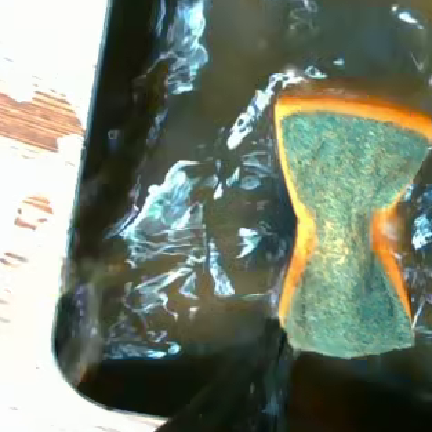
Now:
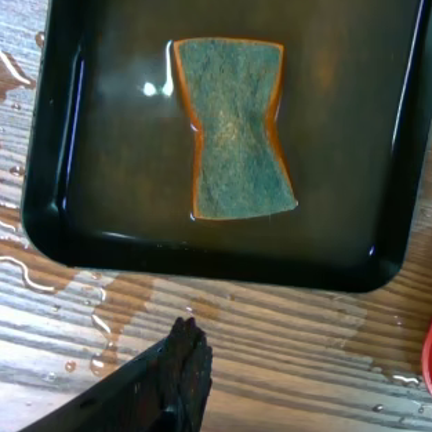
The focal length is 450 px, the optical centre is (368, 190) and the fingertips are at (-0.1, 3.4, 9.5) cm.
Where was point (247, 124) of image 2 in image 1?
[360, 237]
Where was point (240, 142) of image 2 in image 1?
[349, 265]
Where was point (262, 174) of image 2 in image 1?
[372, 302]
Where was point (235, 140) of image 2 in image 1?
[343, 263]
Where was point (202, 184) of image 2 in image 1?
[296, 298]
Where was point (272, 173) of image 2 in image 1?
[385, 297]
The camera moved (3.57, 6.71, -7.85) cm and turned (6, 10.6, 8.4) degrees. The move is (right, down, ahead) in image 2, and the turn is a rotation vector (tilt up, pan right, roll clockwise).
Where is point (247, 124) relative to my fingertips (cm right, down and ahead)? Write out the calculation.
Same point in image 1: (360, 237)
Lens distortion: small
With the camera's turn undone = (360, 237) rotated by (-6, -10.6, -8.4) degrees = (286, 294)
Disparity in y = 294 - 124 = 170 px
Pixels from centre = 294 - 190 = 104 px
Depth = (focal length × move down - pixels from centre × move ahead) / disparity = (450 × 6.71 - 104 × (-7.85)) / 170 = (3019.5 - (-816.4)) / 170 = 3835.9 / 170 = 22.6 cm
Right of the camera = (x - centre x) × depth / focal length = (247 - 368) × 22.6 / 450 = -6.1 cm
Down from the camera = (y - centre y) × depth / focal length = (124 - 190) × 22.6 / 450 = -3.3 cm
Offset = (right, down, depth) - fingertips = (-6.1, -3.3, 22.6) - (-0.1, 3.4, 9.5) = (-6.0, -6.7, 13.1) cm
Is that point where the fingertips would close? no
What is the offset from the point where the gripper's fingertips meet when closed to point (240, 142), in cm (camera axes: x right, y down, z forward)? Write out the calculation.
Same point in image 1: (349, 265)
Lens distortion: small
With the camera's turn undone = (349, 265) rotated by (-6, -10.6, -8.4) degrees = (278, 325)
Disparity in y = 325 - 142 = 183 px
Pixels from centre = 325 - 190 = 135 px
Depth = (focal length × move down - pixels from centre × move ahead) / disparity = (450 × 6.71 - 135 × (-7.85)) / 183 = (3019.5 - (-1059.75)) / 183 = 4079.25 / 183 = 22.3 cm
Right of the camera = (x - centre x) × depth / focal length = (240 - 368) × 22.3 / 450 = -6.3 cm
Down from the camera = (y - centre y) × depth / focal length = (142 - 190) × 22.3 / 450 = -2.4 cm
Offset = (right, down, depth) - fingertips = (-6.3, -2.4, 22.3) - (-0.1, 3.4, 9.5) = (-6.2, -5.8, 12.8) cm
Is that point where the fingertips would close? no
